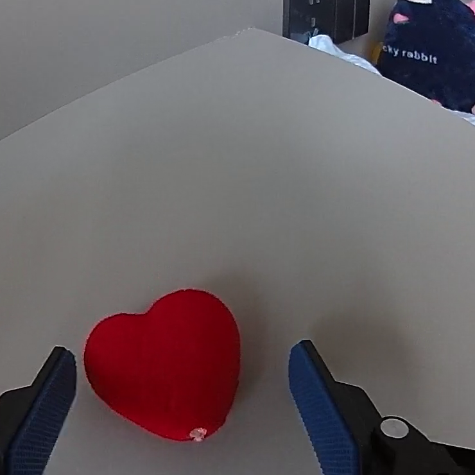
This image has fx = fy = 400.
**please estimate depth for the red heart @ (165,366)
Answer in inches. Digits only.**
4.2

**Could a parallel gripper set to 1 inch close around the red heart @ (165,366)? Reply YES or NO.**
NO

**Measure the straight-line distance from the red heart @ (165,366) to the navy blanket @ (436,50). Answer in inches. Digits only.**
17.3

